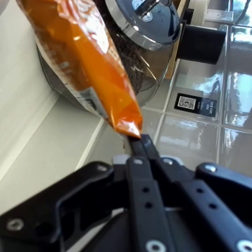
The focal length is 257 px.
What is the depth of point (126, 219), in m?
0.087
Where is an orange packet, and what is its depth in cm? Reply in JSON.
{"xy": [88, 70], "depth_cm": 13.5}
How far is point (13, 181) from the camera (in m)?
0.404
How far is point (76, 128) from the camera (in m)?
0.476
